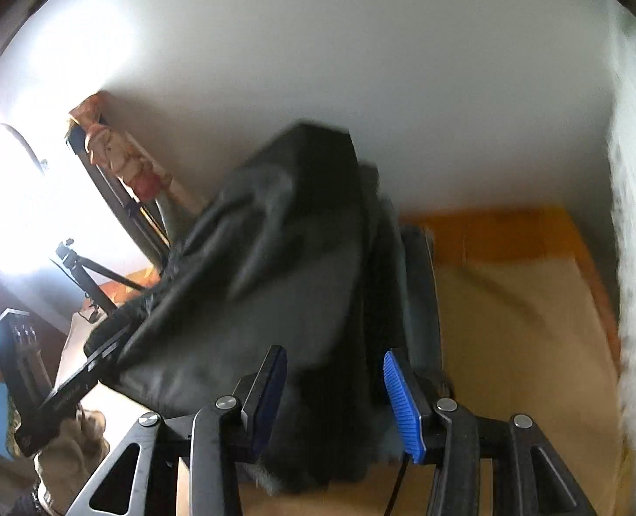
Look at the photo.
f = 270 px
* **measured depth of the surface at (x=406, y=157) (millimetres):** 254
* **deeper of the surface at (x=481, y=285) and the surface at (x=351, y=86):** surface at (x=481, y=285)
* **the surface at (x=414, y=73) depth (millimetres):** 182
